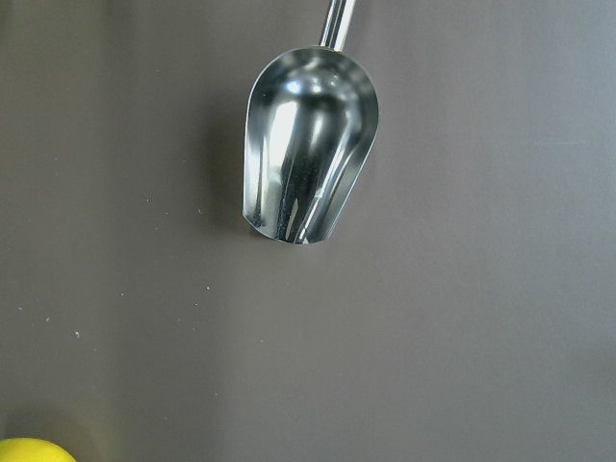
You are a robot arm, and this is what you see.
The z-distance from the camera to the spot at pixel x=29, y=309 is 360 mm.
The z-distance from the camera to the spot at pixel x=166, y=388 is 358 mm.
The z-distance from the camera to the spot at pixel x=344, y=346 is 358 mm.
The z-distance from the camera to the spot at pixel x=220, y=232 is 359 mm.
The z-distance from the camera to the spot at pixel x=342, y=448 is 357 mm.
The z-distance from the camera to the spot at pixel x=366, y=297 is 358 mm.
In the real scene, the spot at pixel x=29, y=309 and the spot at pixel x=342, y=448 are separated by 276 mm, point to point.
